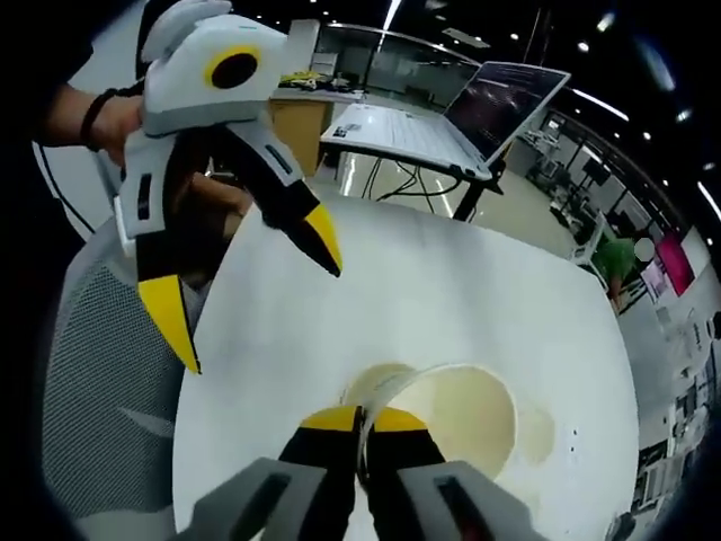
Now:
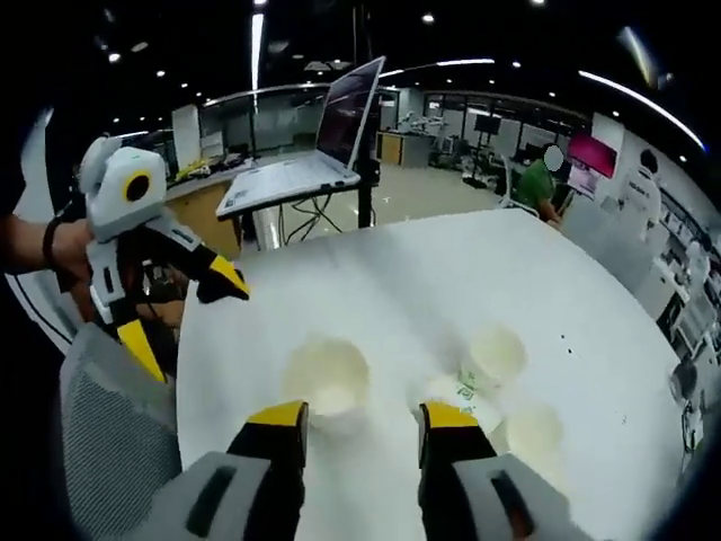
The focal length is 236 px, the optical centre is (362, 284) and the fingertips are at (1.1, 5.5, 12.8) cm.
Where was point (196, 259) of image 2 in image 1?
[286, 197]
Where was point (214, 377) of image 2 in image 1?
[250, 315]
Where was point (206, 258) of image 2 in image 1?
[303, 203]
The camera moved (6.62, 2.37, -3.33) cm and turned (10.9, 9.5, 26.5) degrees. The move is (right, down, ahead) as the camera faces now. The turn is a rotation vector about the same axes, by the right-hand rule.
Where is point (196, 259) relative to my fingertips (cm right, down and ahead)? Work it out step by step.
Same point in image 1: (286, 197)
Lens distortion: too large to triangulate
Estimated depth ~ 18.0 cm
Right of the camera ~ -15.5 cm
Down from the camera ~ -2.3 cm
Offset = (right, down, depth) - fingertips = (-15.5, -2.3, 18.0) - (1.1, 5.5, 12.8) = (-16.6, -7.8, 5.2) cm
Is that point where the fingertips would close? no
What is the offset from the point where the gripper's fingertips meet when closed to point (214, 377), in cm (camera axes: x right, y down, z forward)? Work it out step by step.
Same point in image 1: (250, 315)
Lens distortion: too large to triangulate
Estimated depth ~ 25.9 cm
Right of the camera ~ -20.3 cm
Down from the camera ~ 12.7 cm
Offset = (right, down, depth) - fingertips = (-20.3, 12.7, 25.9) - (1.1, 5.5, 12.8) = (-21.4, 7.2, 13.1) cm
Is that point where the fingertips would close? no
